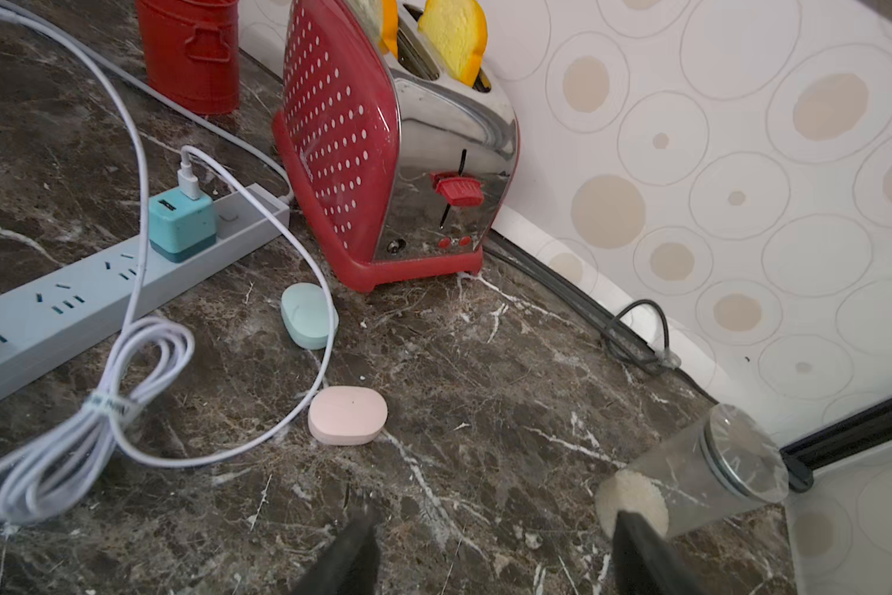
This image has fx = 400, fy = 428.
To reach the jar, the green case at [309, 317] would have to move horizontally in the image, toward the right.
The side of the image the jar must move toward to reach the pink case at [350, 413] is the left.
To reach the toaster, the jar would have to move horizontally in the image, toward the left.
Looking at the image, the pink case at [350, 413] is positioned relative to the green case at [309, 317] in this vertical direction: down.
